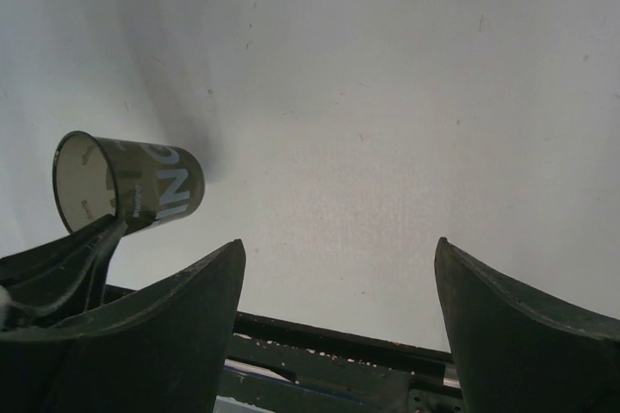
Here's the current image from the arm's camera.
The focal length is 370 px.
For a two-finger grasp, how wide is the lidless black cup? -> 0.07 metres
